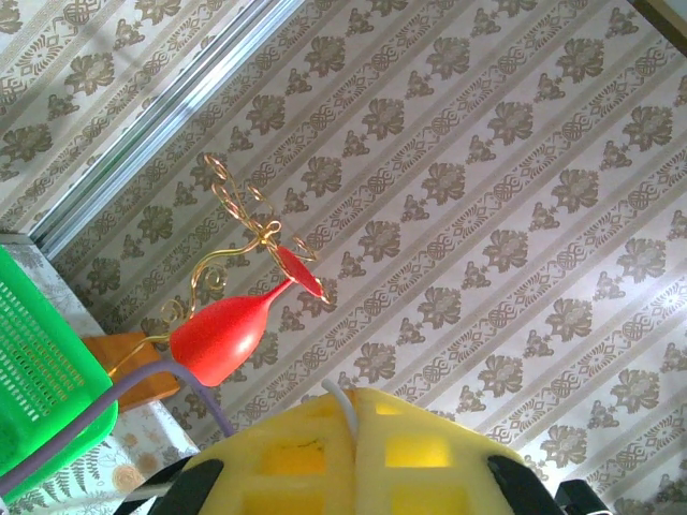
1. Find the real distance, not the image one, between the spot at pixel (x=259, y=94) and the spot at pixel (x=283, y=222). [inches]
I get 8.5 inches.
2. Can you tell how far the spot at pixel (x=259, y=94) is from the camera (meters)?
The camera is 0.691 meters from the spot at pixel (x=259, y=94).
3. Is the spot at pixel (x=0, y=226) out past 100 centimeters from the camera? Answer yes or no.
No
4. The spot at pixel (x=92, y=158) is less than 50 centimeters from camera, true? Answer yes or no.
No
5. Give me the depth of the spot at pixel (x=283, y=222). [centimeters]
It's about 69.0 centimeters away.
